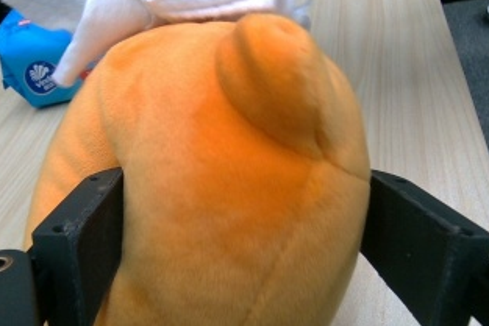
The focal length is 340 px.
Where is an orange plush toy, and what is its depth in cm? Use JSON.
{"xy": [213, 106], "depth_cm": 8.9}
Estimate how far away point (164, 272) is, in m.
0.076
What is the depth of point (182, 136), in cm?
9.1
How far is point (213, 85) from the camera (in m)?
0.091
